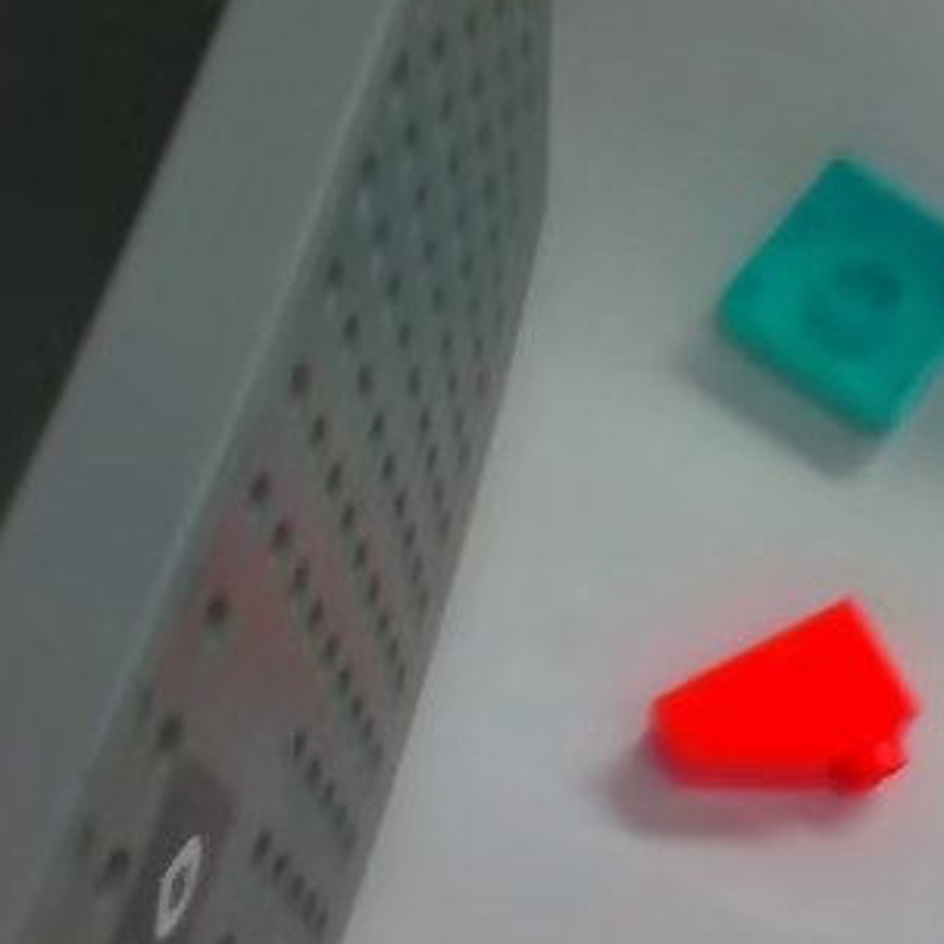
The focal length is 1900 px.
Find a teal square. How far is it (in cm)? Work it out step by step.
Location: (864, 301)
Endpoints: (794, 386), (915, 204)
Size in pixels = sqrt((915 - 794)**2 + (386 - 204)**2) = 219 px
Physical size ~ 3.3 cm
Distance from the camera = focal length * physical size / size in pixels = 1900 * 3.3 / 219 = 28.6 cm
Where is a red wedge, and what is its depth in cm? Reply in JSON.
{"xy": [786, 701], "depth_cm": 25.5}
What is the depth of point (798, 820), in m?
0.265
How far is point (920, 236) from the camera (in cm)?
28.6
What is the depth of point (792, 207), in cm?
29.9
